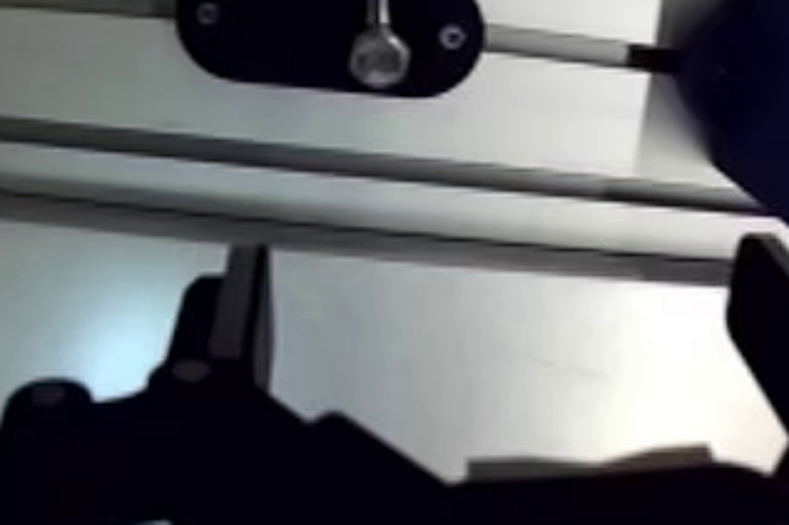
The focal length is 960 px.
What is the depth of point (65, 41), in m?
0.328
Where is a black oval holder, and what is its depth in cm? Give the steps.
Position in the image: (272, 3)
Edges: (176, 8), (484, 39)
Apparent size = √((484 - 176)² + (39 - 8)²) = 310 px
Real size ≈ 10.3 cm
Distance from the camera = focal length · real size / apparent size = 960 · 10.3 / 310 = 31.9 cm
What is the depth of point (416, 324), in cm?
34.4
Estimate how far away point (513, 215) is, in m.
0.345
